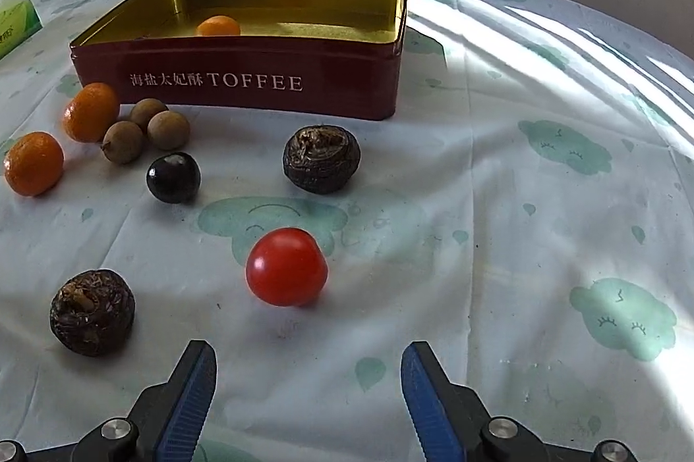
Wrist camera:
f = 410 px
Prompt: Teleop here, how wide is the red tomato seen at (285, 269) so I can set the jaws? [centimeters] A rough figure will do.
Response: Approximately 3 centimeters.

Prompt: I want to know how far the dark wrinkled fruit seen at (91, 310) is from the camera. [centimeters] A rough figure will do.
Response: Maybe 14 centimeters.

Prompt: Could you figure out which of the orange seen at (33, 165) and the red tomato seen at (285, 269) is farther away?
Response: The orange is further away.

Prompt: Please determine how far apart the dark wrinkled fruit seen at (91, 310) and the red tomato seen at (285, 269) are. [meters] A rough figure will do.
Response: Close to 0.08 meters.

